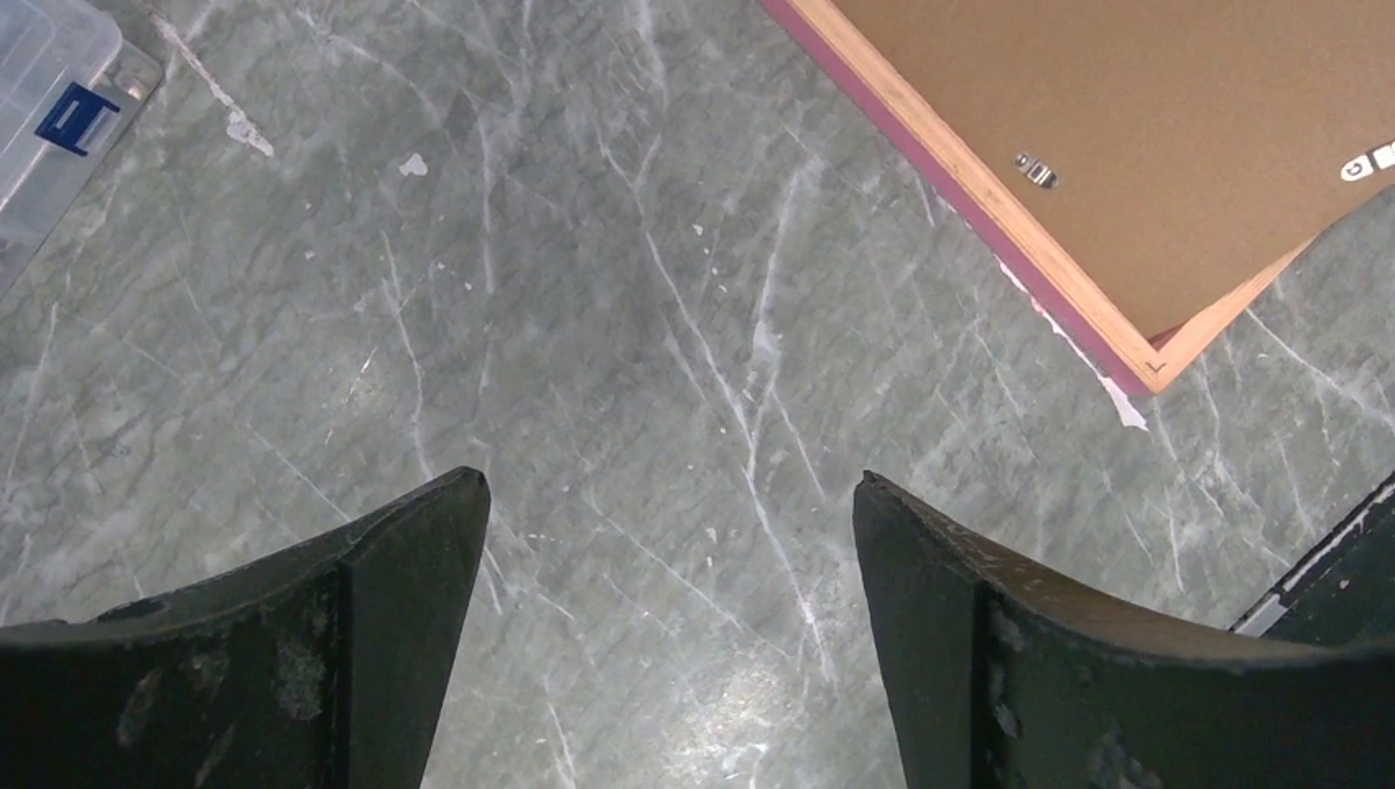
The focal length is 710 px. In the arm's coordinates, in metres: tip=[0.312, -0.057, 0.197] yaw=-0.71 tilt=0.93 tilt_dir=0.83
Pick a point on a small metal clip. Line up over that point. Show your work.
Small metal clip: pixel (1033, 168)
Where the gripper would land: (669, 452)
Error right in the picture ≈ 0.168 m
Error up in the picture ≈ 0.134 m
Picture right, in the arm's axes = (cos(yaw), sin(yaw)) = (cos(-0.71), sin(-0.71)) = (0.758, -0.652)
Picture up, in the arm's axes = (-sin(yaw), cos(yaw)) = (0.652, 0.758)
Move = error right × picture right + error up × picture up = 0.168 × (0.758, -0.652) + 0.134 × (0.652, 0.758) = (0.215, -0.008) m
Target = tip + move = (0.312, -0.057) + (0.215, -0.008) = (0.527, -0.065) m
Distance to move = √(0.215² + (-0.008)²) = 0.215 m
Already lined up (within 0.02 m)? 0.215 ≥ 0.02, so no
